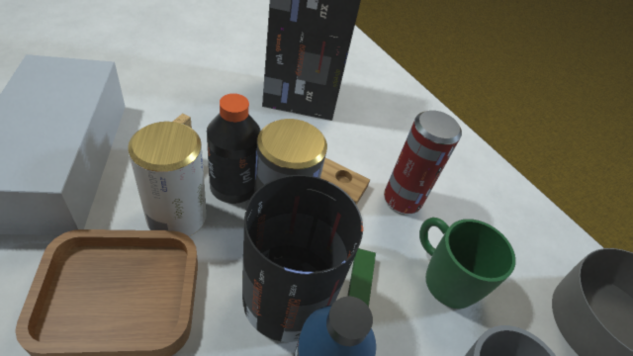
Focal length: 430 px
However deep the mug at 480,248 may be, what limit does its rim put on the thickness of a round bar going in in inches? 3 in
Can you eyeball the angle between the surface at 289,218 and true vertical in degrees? 0°
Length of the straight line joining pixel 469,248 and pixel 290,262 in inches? 8 in
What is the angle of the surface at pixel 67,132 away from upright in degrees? 90°
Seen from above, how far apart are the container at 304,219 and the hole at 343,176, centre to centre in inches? 7 in
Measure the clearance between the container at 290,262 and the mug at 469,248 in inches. 4 in
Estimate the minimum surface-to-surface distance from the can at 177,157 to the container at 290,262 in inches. 3 in
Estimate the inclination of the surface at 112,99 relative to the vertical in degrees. 0°
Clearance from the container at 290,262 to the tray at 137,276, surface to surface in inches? 2 in
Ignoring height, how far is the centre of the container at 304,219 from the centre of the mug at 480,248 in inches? 7 in
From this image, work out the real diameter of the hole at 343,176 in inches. 1 in
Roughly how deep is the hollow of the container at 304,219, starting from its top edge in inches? 5 in
